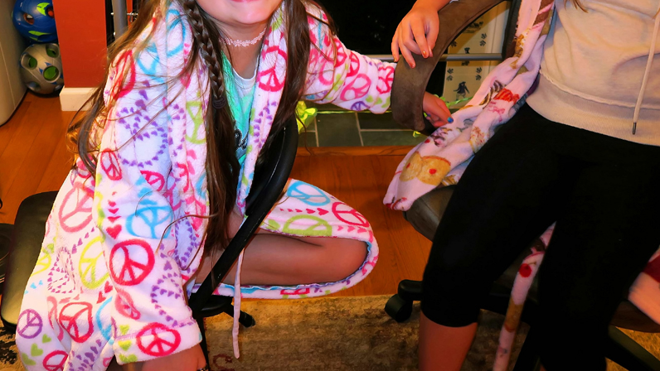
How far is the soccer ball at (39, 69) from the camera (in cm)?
237.7
